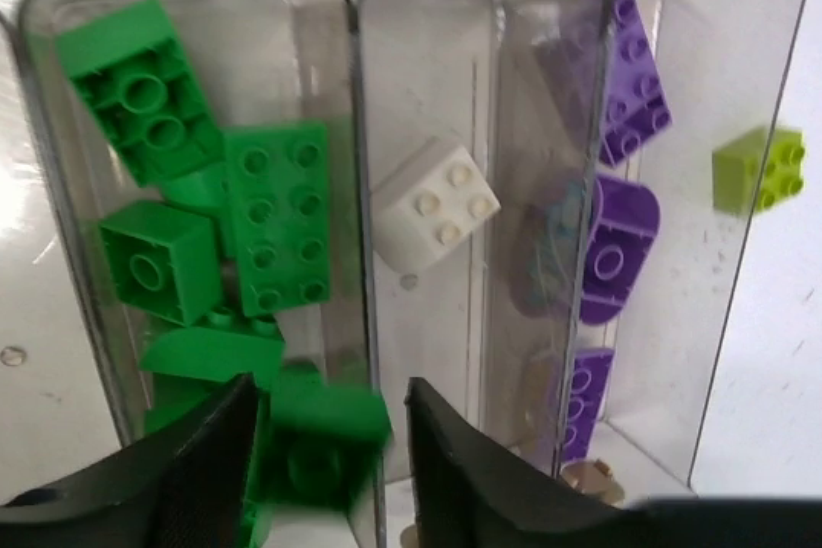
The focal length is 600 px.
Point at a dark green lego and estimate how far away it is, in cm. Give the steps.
Location: (126, 64)
Endpoints: (104, 17), (175, 176)
Size in the image = sqrt((175 - 104)^2 + (176 - 17)^2) = 174 px
Actual size: about 5.0 cm
Distance from the camera = focal length * actual size / size in the image = 600 * 5.0 / 174 = 17.2 cm
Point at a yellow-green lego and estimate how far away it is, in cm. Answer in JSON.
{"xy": [737, 164], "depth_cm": 27.2}
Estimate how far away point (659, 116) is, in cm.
24.0
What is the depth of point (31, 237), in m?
0.201
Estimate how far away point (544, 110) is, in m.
0.213
